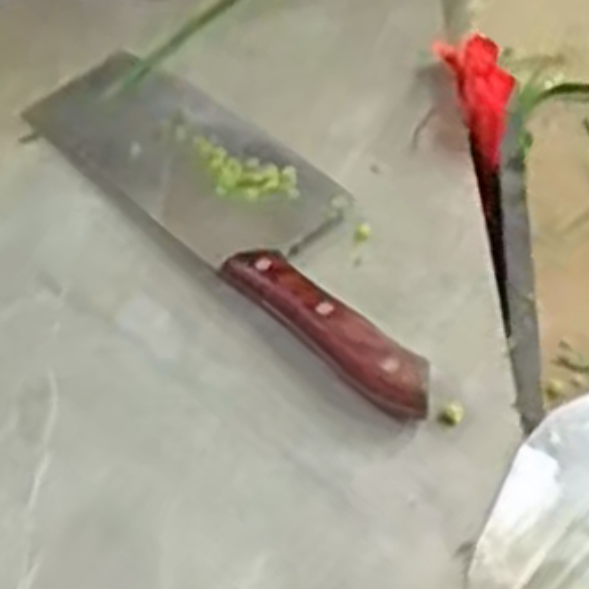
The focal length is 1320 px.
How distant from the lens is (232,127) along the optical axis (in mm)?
669

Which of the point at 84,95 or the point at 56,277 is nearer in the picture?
the point at 56,277

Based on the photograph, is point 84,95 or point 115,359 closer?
point 115,359

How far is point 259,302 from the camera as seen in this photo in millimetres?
597

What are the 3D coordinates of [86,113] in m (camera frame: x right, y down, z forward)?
(-0.108, -0.094, 0.696)

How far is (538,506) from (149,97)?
305mm

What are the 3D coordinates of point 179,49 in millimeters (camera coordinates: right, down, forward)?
(-62, -131, 717)

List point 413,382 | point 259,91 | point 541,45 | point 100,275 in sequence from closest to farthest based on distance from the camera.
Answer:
1. point 413,382
2. point 100,275
3. point 259,91
4. point 541,45

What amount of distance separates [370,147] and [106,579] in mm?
259

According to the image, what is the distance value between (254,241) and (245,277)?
1.25 inches

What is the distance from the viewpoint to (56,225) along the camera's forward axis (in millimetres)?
649

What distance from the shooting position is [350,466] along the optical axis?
550 millimetres

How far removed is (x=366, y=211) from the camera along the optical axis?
2.095ft

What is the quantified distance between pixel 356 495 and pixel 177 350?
11.3 cm

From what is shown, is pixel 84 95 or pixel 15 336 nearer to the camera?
pixel 15 336

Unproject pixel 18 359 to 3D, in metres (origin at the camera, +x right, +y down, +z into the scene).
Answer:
(-0.126, 0.030, 0.603)

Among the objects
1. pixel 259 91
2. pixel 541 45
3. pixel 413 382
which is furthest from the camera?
pixel 541 45

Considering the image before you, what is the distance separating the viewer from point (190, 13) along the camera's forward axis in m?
0.73

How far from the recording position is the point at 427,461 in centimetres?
54.9

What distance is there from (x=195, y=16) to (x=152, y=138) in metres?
0.10

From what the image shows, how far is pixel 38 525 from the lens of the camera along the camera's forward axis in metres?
0.55

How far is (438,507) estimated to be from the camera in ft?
1.76

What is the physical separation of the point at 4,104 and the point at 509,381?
1.006ft
